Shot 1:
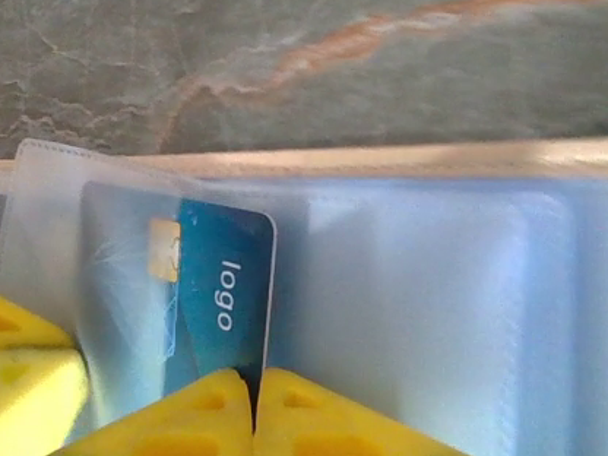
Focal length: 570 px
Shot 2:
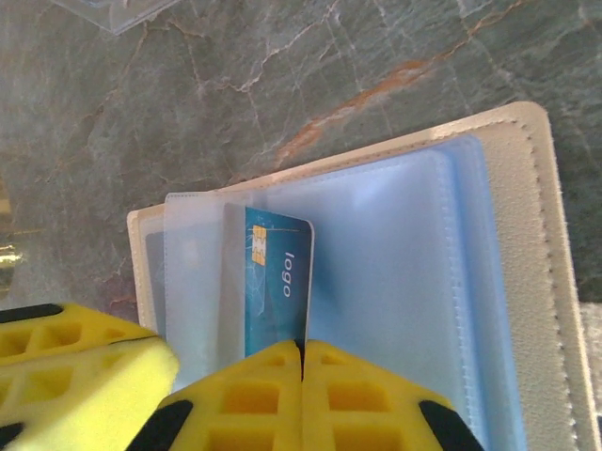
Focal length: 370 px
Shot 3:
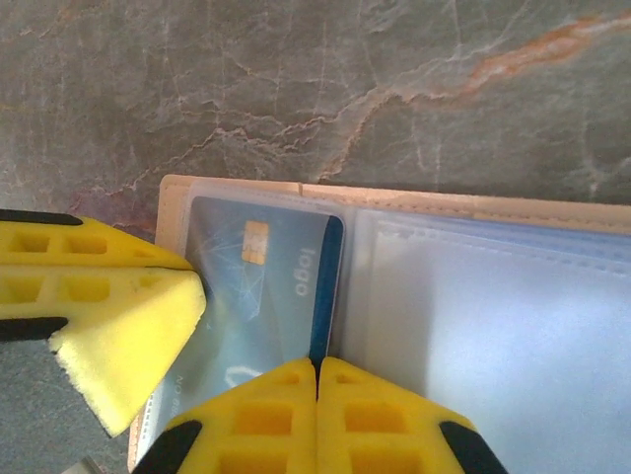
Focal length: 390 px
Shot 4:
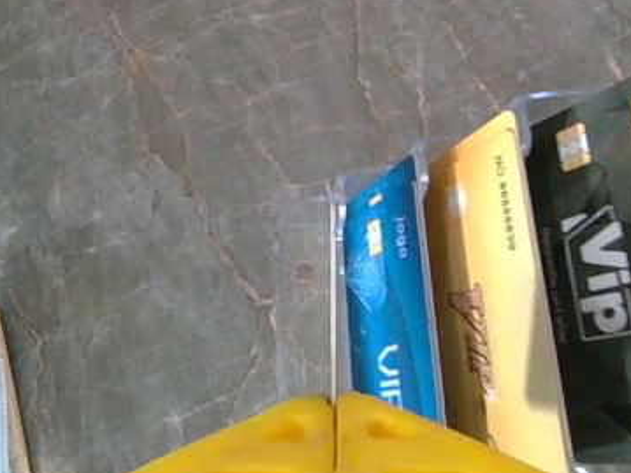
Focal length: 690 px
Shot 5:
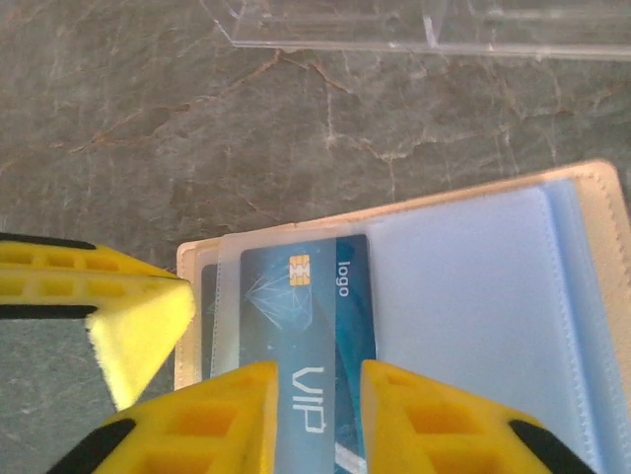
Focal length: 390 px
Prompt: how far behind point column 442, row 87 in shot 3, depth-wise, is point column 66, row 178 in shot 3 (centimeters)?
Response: Relative to the camera, point column 66, row 178 in shot 3 is deeper than point column 442, row 87 in shot 3 by 9.5 centimeters.

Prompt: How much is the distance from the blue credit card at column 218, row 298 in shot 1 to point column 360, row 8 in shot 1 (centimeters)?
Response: The actual distance between the blue credit card at column 218, row 298 in shot 1 and point column 360, row 8 in shot 1 is close to 5.4 centimeters.

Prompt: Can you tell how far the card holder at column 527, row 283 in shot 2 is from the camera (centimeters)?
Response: The range from the camera to the card holder at column 527, row 283 in shot 2 is 7.6 centimeters.

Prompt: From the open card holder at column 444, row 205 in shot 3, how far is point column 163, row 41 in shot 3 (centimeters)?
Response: The Euclidean distance from the open card holder at column 444, row 205 in shot 3 to point column 163, row 41 in shot 3 measures 11.5 centimeters.

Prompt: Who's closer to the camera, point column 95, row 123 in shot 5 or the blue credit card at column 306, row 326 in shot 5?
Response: For point column 95, row 123 in shot 5 versus the blue credit card at column 306, row 326 in shot 5, closer to the camera is the blue credit card at column 306, row 326 in shot 5.

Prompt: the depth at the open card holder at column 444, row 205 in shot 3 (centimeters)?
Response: The open card holder at column 444, row 205 in shot 3 lies at roughly 8.0 centimeters from the camera.

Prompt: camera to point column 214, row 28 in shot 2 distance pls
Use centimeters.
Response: The photo places point column 214, row 28 in shot 2 at a depth of 13.5 centimeters.

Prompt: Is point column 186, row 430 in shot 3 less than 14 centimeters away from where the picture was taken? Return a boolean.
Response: true

